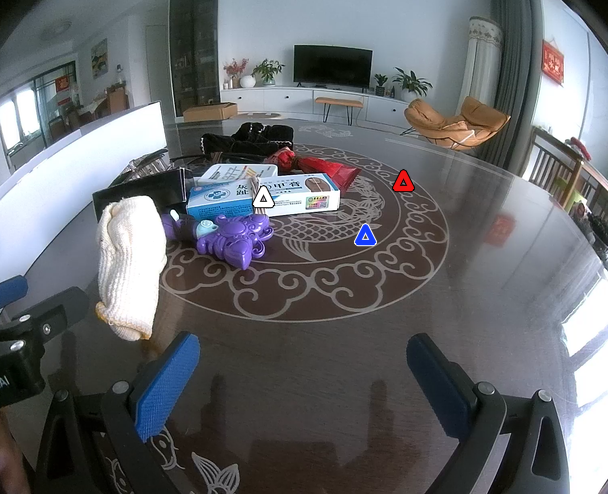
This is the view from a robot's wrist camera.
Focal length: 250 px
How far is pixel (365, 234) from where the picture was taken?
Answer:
17.0 cm.
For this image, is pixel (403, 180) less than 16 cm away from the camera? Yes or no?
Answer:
No.
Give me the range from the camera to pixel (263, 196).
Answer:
17.1 cm.
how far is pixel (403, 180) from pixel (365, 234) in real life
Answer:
12.0 cm.
